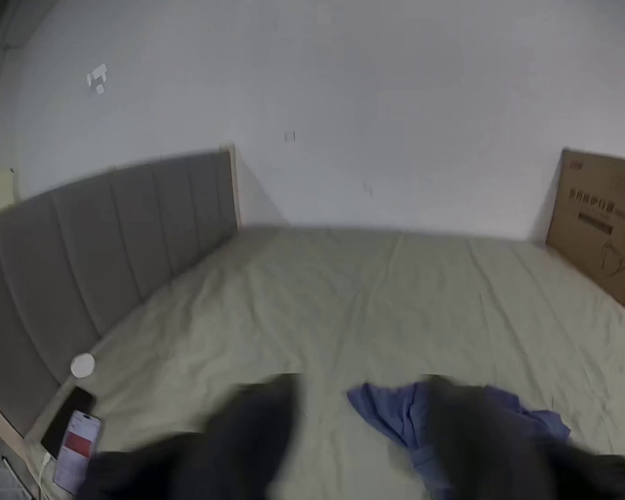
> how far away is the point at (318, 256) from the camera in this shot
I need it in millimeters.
about 807 mm
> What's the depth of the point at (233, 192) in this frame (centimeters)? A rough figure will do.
about 110 cm
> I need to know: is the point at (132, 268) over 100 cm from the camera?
no
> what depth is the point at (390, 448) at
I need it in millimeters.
about 249 mm
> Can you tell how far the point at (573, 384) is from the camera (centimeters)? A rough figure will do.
about 24 cm
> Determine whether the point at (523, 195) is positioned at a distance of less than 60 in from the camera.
yes
